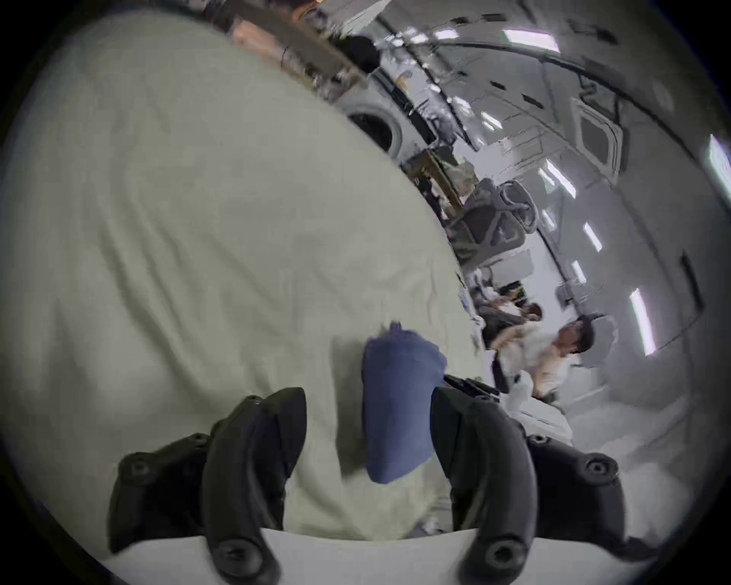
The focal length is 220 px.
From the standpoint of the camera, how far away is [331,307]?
0.681ft

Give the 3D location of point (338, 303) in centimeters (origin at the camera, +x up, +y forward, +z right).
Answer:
(-1.0, 21.8, -2.7)

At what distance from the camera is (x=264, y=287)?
153 millimetres

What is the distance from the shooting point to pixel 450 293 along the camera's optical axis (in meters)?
0.654

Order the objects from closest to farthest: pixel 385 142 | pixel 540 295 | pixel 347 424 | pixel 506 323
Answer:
1. pixel 347 424
2. pixel 385 142
3. pixel 506 323
4. pixel 540 295

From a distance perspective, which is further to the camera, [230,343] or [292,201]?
[292,201]

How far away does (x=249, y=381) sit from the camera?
0.393 ft

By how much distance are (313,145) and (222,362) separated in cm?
34.7

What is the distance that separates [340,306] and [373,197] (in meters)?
0.299

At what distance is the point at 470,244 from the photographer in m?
1.200

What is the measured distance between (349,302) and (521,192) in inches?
50.48

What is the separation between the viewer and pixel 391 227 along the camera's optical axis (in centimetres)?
43.0

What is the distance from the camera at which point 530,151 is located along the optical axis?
4310 millimetres

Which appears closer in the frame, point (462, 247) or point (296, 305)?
point (296, 305)

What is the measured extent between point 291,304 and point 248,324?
43mm

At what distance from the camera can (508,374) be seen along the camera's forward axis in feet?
3.806

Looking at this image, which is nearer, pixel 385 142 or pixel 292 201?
pixel 292 201

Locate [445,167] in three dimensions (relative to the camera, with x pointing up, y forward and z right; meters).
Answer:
(0.851, 1.250, 0.541)

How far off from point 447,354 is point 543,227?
957.7cm

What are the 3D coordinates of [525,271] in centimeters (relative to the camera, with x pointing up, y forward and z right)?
(52.1, 432.0, 386.6)

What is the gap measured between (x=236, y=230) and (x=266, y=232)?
0.097ft

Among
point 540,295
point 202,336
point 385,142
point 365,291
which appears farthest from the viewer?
point 540,295

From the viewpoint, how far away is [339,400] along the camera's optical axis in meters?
0.171
